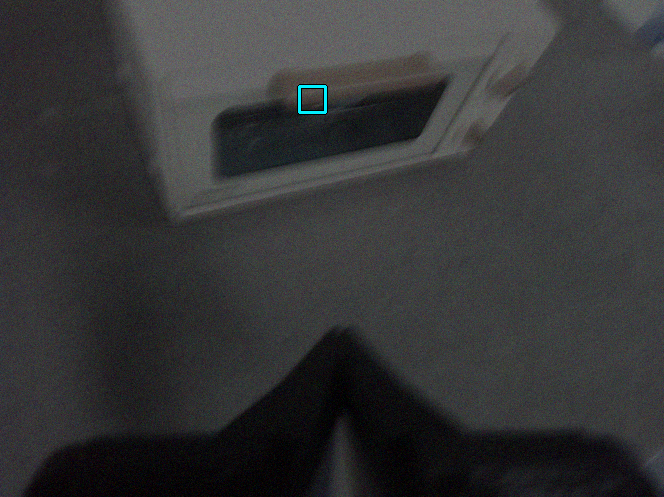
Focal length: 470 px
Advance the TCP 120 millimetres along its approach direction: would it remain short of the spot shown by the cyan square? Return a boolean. True
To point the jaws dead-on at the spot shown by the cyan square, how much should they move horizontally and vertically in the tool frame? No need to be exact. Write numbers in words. Twenty millimetres left and fifty-four millimetres up.
